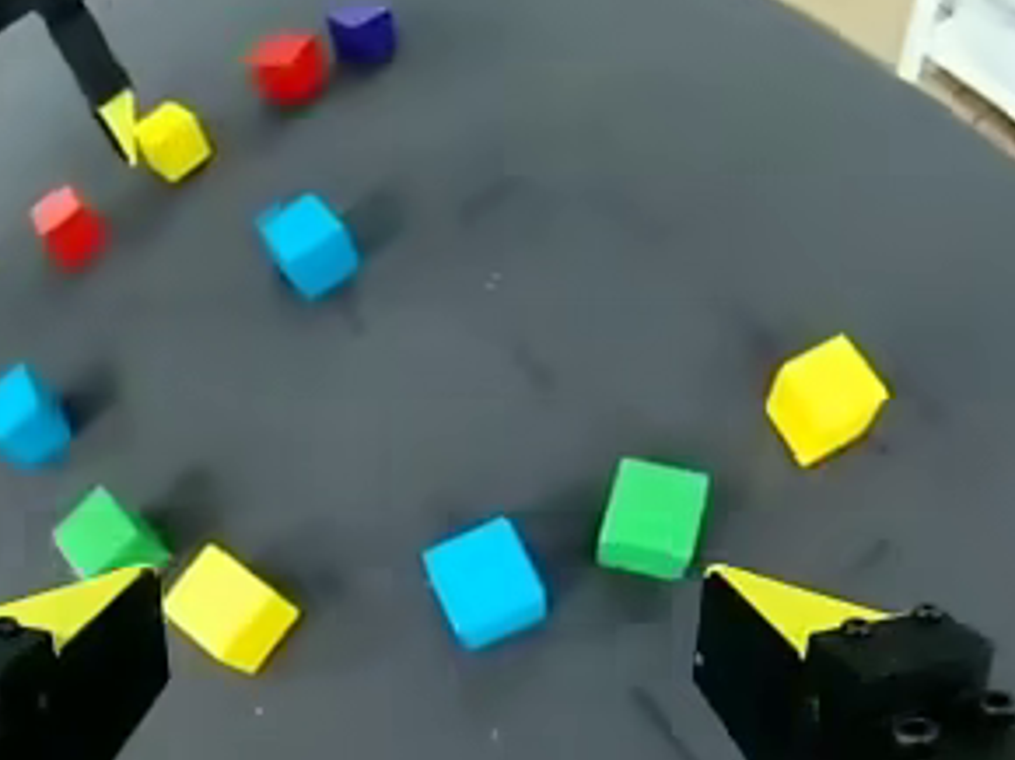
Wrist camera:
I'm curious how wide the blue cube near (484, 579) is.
2.9 cm
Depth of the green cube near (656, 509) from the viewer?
22.2 cm
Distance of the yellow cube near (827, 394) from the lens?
23.3 cm
